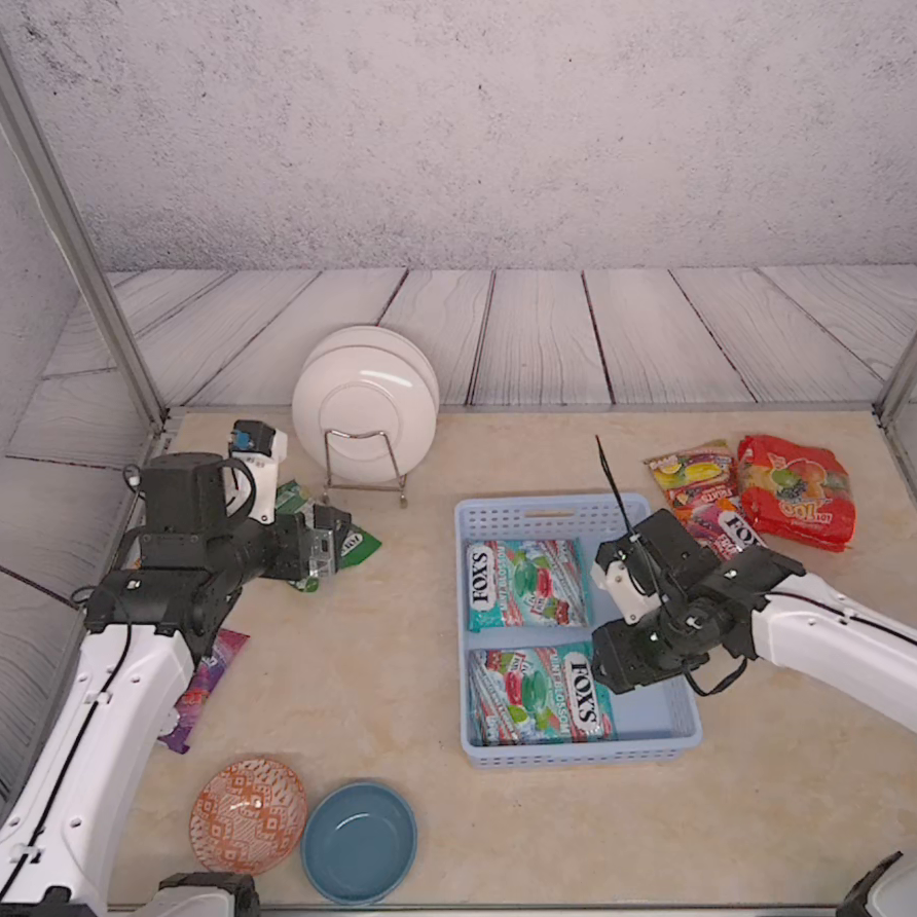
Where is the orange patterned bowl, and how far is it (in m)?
(248, 814), 0.833 m
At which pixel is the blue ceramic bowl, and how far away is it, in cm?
(360, 842), 81.3 cm
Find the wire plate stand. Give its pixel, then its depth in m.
(401, 485), 1.108 m
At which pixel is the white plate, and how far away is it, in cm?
(367, 396), 103.4 cm
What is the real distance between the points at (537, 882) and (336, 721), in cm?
28.3
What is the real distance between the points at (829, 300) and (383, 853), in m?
0.936
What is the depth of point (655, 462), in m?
1.142
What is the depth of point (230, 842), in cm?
81.2
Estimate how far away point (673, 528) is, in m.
0.689
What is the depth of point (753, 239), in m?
1.041
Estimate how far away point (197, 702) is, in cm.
90.6
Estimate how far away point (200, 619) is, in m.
0.559
